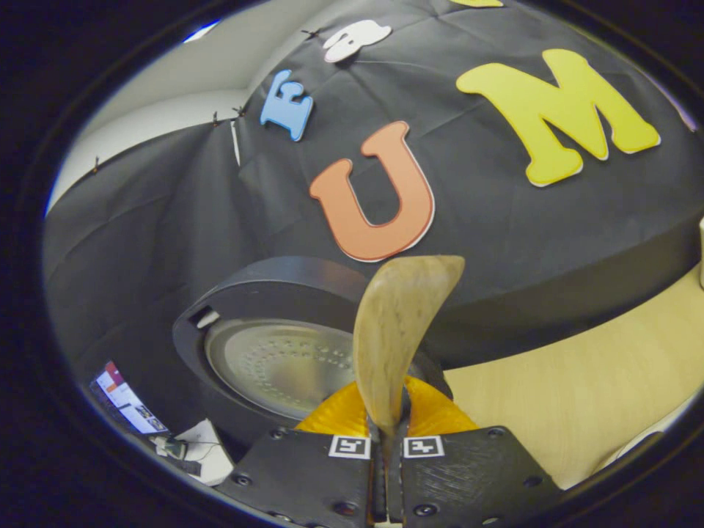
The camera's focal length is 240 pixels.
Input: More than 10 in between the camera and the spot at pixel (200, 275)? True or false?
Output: true
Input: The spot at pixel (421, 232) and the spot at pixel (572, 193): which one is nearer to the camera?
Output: spot at pixel (572, 193)
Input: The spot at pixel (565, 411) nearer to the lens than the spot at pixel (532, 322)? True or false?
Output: true
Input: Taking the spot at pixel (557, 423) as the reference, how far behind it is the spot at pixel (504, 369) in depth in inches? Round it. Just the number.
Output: 8
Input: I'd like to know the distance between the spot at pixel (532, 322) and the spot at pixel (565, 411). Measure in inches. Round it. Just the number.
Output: 11
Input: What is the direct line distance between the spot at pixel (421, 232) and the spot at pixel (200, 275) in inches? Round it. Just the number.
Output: 28
